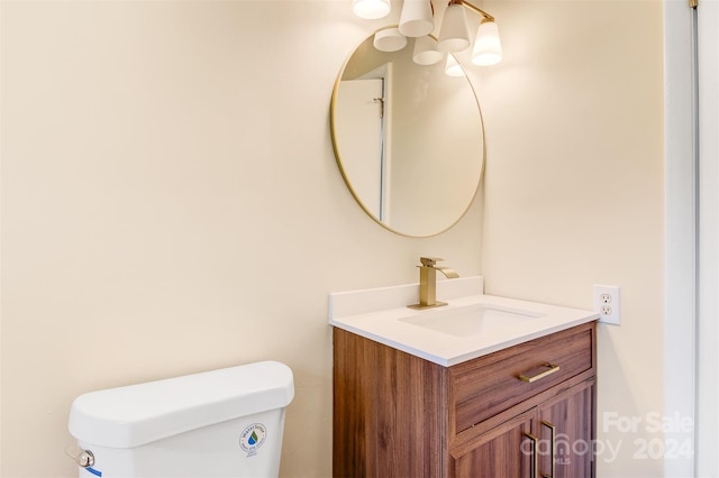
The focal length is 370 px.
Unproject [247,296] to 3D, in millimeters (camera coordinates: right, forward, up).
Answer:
(-306, 1021, -158)

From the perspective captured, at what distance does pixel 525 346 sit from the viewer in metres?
0.99

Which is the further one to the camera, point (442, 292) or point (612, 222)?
point (442, 292)

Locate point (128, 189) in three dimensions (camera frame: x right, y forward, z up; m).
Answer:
(-0.53, 0.86, 0.12)

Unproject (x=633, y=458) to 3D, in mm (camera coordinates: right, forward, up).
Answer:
(853, 1163, -685)

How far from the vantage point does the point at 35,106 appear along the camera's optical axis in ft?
2.52

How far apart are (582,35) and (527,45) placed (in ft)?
0.65

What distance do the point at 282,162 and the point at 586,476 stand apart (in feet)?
4.53

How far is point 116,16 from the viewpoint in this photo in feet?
2.77

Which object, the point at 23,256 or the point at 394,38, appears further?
the point at 394,38

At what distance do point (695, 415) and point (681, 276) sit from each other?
1.24 ft

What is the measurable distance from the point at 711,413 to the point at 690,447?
0.42ft

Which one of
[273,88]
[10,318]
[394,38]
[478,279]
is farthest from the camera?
[478,279]

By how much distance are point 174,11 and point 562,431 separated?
1.55 metres

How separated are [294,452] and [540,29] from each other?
1.66 m

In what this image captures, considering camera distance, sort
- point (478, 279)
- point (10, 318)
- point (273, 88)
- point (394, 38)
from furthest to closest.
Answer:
point (478, 279) → point (394, 38) → point (273, 88) → point (10, 318)

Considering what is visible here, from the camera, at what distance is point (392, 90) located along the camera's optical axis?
51.3 inches

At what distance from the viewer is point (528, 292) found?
1433 millimetres

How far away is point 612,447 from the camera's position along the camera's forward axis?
120cm

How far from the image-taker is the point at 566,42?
130cm

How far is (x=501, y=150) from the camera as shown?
1522mm

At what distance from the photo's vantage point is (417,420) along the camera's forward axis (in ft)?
2.89
